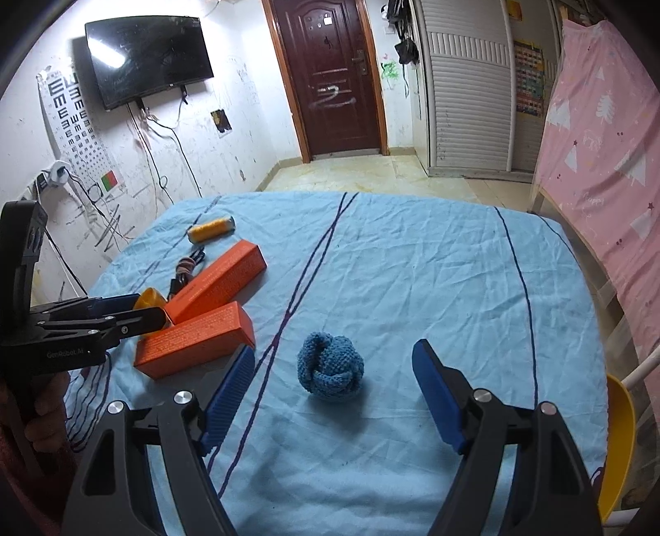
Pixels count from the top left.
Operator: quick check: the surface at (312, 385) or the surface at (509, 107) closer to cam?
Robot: the surface at (312, 385)
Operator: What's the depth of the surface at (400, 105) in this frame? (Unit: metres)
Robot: around 1.93 m
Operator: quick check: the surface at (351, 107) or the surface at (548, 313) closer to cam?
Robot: the surface at (548, 313)
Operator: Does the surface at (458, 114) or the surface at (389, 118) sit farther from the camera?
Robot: the surface at (389, 118)
